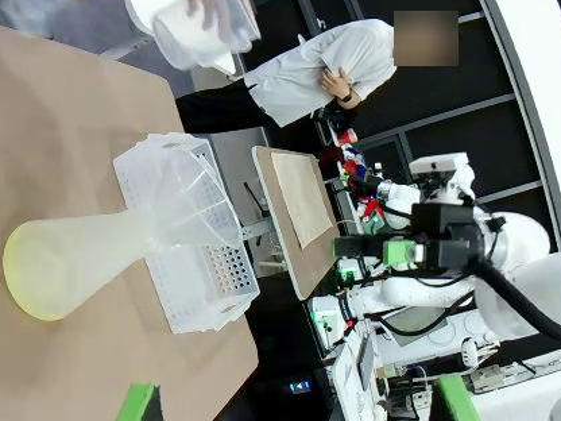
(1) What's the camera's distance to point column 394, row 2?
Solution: 470.8 centimeters
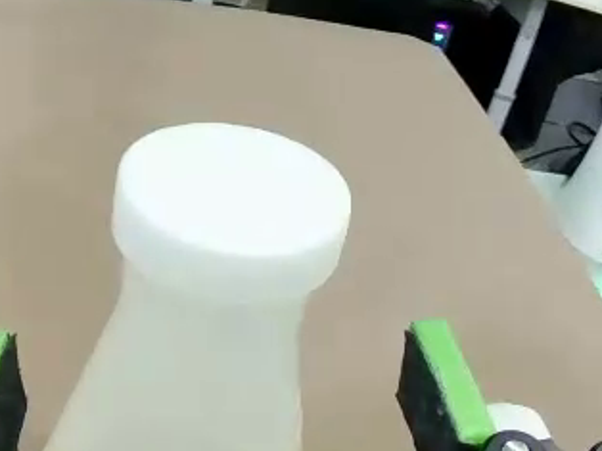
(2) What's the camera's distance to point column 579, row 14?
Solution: 190.7 centimeters
